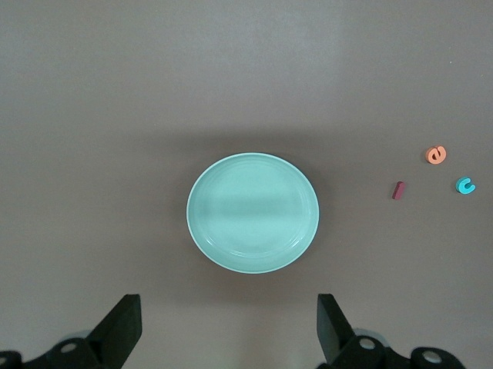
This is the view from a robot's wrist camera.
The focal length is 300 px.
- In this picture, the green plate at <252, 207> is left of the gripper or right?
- I'd say right.
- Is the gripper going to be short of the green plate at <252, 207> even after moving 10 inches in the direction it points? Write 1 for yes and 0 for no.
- 1
